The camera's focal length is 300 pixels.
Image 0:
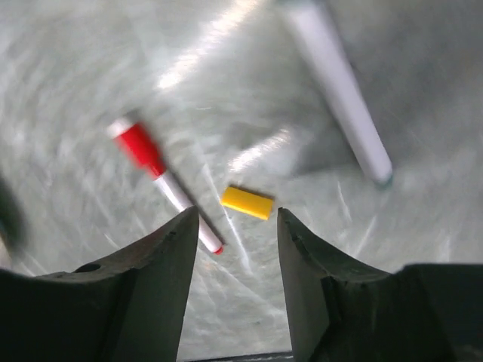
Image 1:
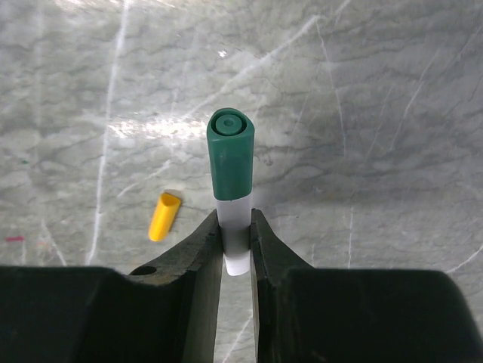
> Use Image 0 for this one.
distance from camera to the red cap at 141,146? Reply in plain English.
I'd estimate 6.8 in.
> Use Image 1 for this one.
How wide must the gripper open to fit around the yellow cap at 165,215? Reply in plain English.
About 0.5 in, judging by the image.
